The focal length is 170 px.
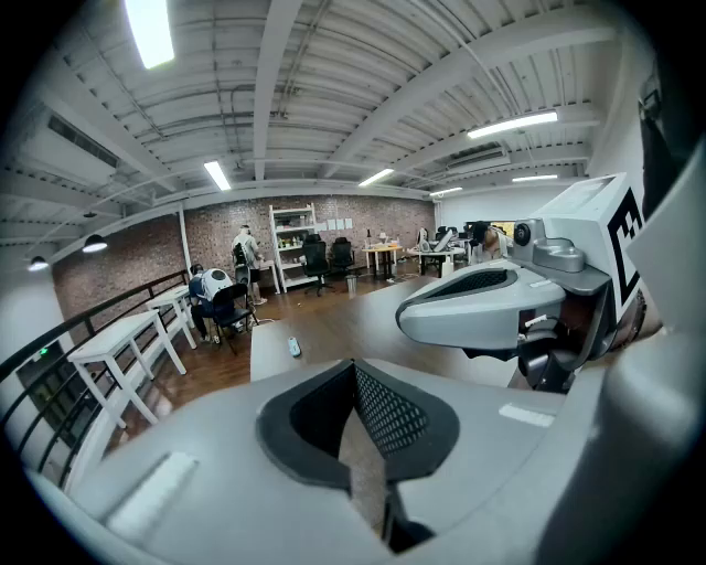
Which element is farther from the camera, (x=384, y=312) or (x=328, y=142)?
(x=328, y=142)

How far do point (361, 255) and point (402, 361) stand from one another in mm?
4912

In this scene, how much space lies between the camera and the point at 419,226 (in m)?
6.39

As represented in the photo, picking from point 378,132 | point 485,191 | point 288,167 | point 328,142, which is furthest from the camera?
point 485,191

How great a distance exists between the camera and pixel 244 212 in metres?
3.39

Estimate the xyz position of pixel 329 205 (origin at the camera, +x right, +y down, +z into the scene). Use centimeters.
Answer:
(-67.3, -208.6, 443.4)

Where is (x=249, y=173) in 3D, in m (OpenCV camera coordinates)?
(-2.344, -2.412, 3.053)

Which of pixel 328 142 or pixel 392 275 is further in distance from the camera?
pixel 392 275

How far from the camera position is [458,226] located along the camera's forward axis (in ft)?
17.47

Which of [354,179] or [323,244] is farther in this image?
[354,179]

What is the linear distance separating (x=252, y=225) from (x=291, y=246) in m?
1.16

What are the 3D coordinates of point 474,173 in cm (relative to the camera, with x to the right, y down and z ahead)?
(386.1, -337.8, 407.2)

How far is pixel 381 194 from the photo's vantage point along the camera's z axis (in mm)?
5136

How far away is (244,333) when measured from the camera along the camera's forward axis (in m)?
2.10

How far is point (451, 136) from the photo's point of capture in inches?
95.58

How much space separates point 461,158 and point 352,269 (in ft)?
14.26

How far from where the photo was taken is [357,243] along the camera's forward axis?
16.696 feet

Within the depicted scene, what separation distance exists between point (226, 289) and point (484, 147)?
555.6cm

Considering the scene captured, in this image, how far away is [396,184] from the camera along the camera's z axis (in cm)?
535.7

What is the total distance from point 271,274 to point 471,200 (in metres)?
6.70

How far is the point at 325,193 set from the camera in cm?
425.9

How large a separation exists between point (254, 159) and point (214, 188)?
4.917 ft

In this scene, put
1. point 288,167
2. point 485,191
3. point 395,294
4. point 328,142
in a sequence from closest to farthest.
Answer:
point 395,294 → point 328,142 → point 288,167 → point 485,191
